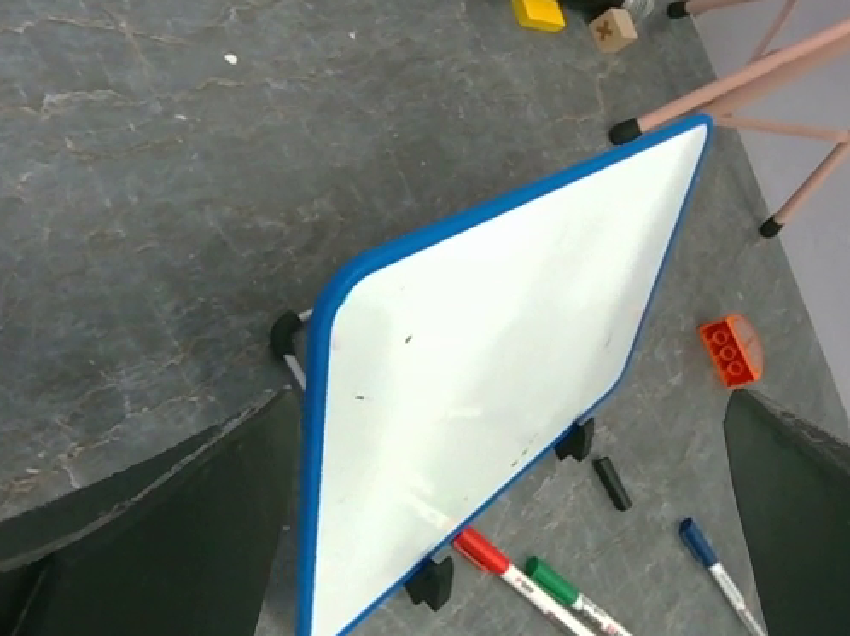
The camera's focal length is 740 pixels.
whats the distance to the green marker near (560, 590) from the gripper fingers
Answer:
Approximately 34.7 centimeters.
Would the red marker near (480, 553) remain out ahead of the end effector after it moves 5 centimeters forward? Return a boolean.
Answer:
true
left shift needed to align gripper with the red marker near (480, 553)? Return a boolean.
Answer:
true
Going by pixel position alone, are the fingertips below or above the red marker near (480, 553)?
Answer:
Above.
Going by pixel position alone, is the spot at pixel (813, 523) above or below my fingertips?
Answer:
Below.
